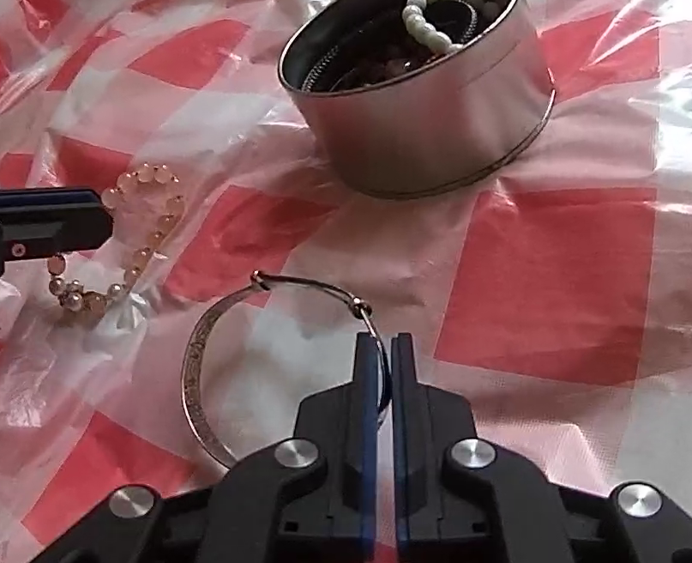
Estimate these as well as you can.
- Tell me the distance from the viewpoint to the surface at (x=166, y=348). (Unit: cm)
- 18.0 cm
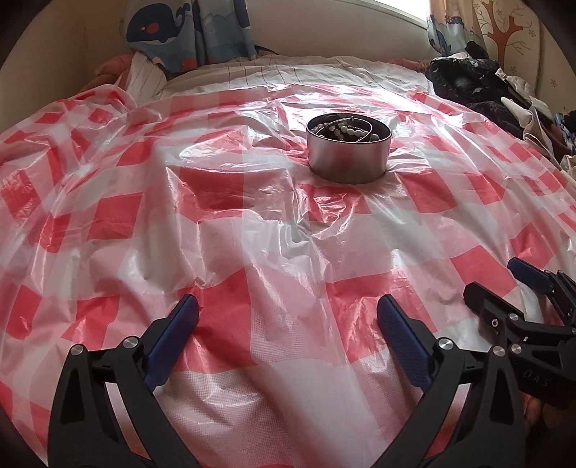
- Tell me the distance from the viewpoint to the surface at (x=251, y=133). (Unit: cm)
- 26.9 cm
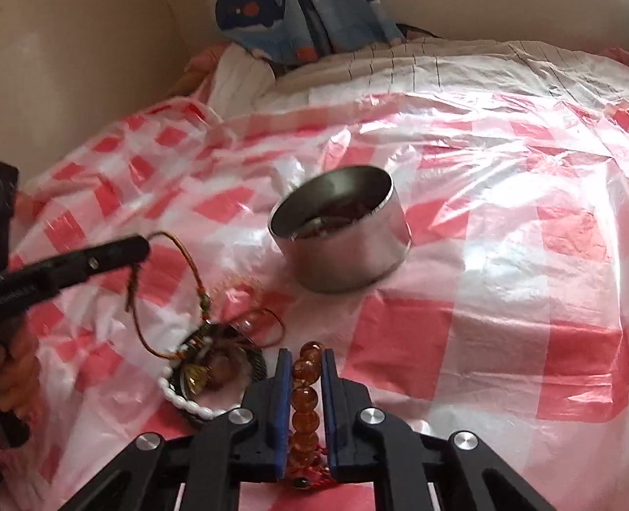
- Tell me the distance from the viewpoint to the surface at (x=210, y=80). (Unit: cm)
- 64.3 cm
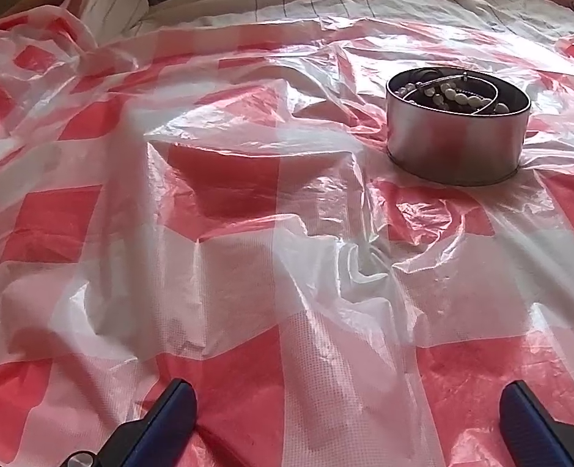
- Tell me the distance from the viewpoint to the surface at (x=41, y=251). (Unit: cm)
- 16.7 cm
